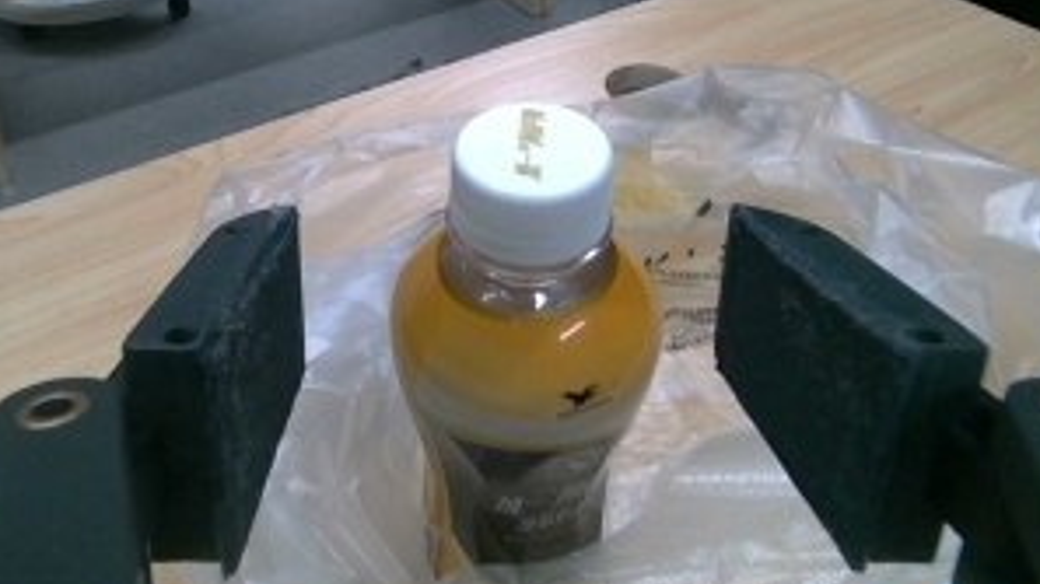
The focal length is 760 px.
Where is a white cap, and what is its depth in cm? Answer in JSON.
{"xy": [530, 155], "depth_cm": 13.7}
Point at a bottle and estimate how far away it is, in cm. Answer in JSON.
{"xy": [527, 323], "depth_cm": 14.5}
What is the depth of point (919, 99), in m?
0.429
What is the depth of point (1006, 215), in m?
0.260
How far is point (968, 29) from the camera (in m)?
0.483
